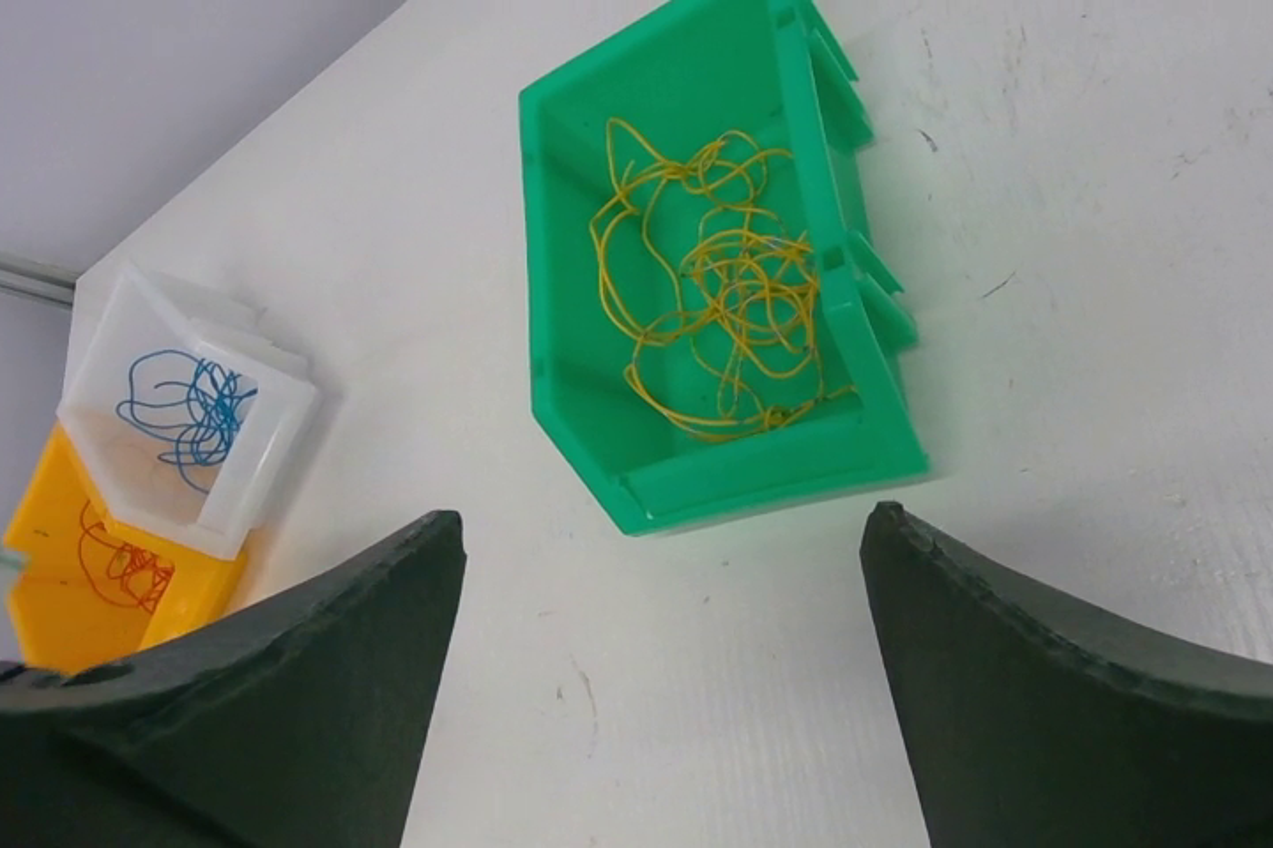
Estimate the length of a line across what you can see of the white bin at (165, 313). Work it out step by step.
Real span ≈ 16.2 cm
Edges: (130, 525), (234, 302)
Span in pixels = √((234 − 130)² + (525 − 302)²) = 246 px
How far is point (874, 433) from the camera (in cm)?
24.0
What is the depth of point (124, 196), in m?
0.69
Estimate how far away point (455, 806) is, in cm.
36.0
